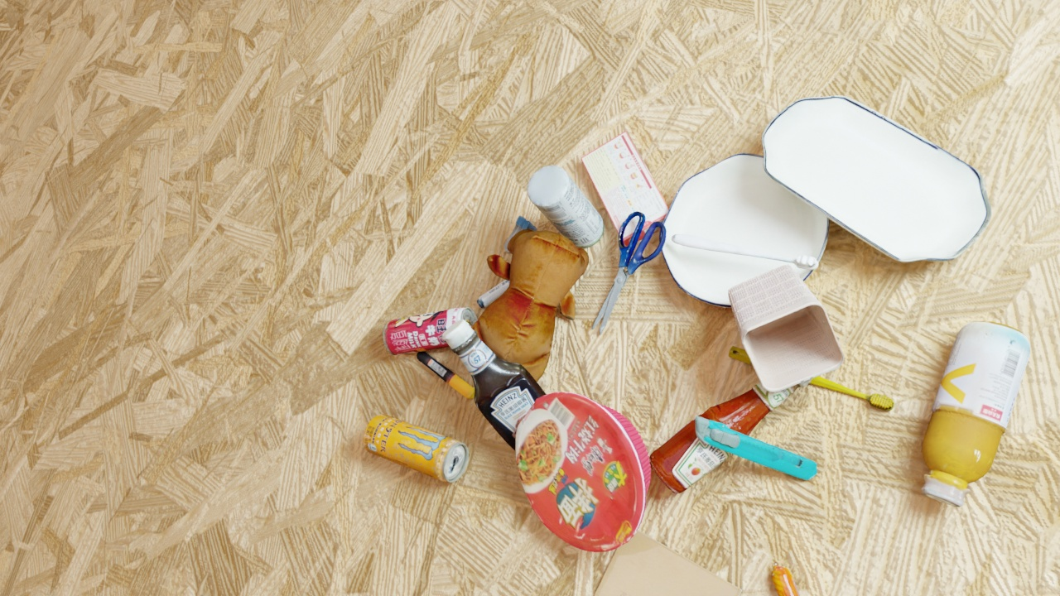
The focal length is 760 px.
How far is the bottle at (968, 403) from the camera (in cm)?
77.8
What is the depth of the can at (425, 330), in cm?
110.4
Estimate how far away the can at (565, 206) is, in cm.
101.7
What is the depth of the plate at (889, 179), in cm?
89.1
